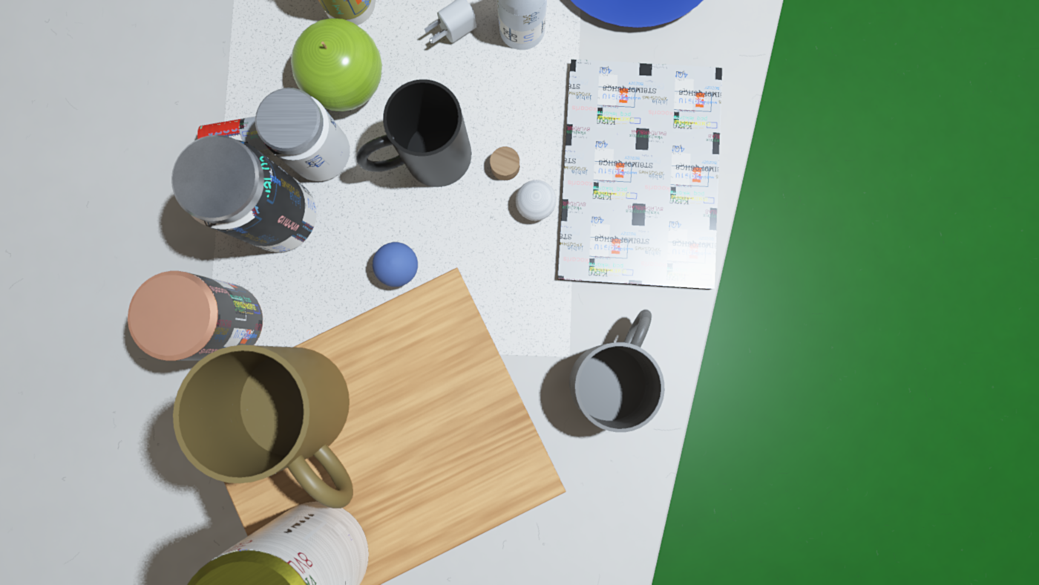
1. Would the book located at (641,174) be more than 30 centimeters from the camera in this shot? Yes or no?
Yes
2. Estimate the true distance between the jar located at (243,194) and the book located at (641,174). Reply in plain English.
I'd say 36.1 centimeters.
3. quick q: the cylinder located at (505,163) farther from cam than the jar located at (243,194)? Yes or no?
Yes
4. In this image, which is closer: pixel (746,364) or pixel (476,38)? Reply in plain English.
Pixel (476,38), it seems.
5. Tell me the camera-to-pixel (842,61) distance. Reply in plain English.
Around 151.4 centimeters.
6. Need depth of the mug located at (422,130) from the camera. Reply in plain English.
Its depth is about 69.8 centimeters.
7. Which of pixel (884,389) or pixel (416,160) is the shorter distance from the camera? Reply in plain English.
Pixel (416,160) is in front.
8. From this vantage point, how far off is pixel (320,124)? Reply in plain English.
Around 60.6 centimeters.
